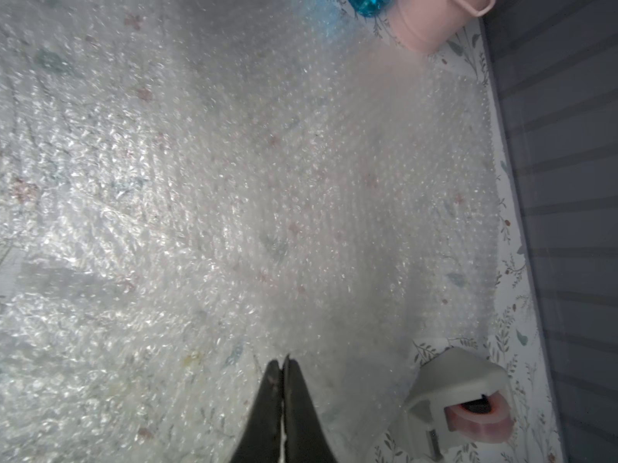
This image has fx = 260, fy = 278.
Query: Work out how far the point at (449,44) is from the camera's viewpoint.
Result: The depth is 35.4 cm.
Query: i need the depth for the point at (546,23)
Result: Looks like 35.7 cm.
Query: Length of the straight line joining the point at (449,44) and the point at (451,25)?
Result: I get 7.6 cm.
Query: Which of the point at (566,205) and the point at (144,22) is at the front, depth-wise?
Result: Should be the point at (144,22).
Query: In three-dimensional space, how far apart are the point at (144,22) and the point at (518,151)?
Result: 48.1 cm
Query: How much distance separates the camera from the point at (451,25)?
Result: About 28.9 cm from the camera.
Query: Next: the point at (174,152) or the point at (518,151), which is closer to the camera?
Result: The point at (174,152) sits closer.
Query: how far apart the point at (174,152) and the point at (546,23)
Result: Straight line: 47.7 cm.
